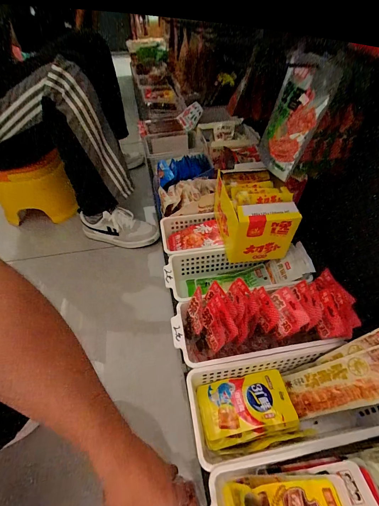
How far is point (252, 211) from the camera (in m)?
0.49
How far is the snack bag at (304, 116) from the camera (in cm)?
49.0
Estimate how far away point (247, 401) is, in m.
0.40
